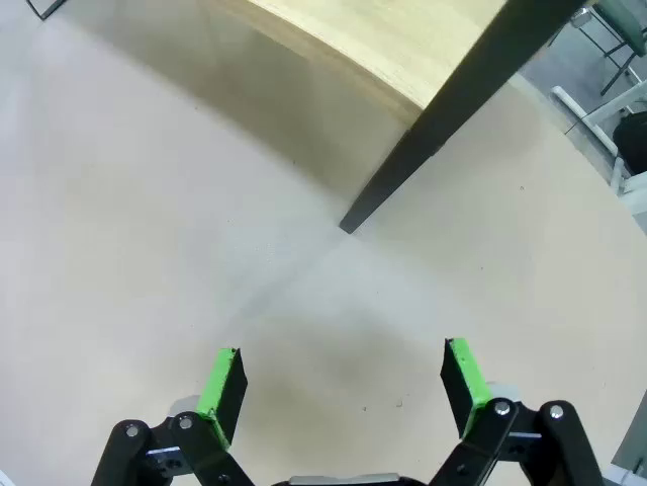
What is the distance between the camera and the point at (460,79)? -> 3.1 inches
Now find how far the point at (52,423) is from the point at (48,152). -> 9.0 inches
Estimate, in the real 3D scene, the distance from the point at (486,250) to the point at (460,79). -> 8.7 inches
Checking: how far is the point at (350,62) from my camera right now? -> 4.0 inches
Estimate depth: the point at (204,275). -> 9.6 inches
